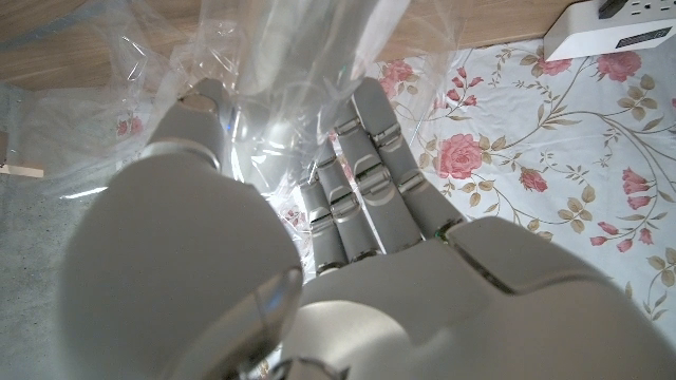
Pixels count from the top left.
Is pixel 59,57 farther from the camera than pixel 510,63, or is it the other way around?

Pixel 59,57

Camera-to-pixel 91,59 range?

54 centimeters

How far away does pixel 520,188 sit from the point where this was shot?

41 centimeters

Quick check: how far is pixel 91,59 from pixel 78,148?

39 centimeters

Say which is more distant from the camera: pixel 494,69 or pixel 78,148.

Pixel 78,148

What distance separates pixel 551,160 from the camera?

40 centimeters

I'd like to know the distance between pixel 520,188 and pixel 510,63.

21 centimeters

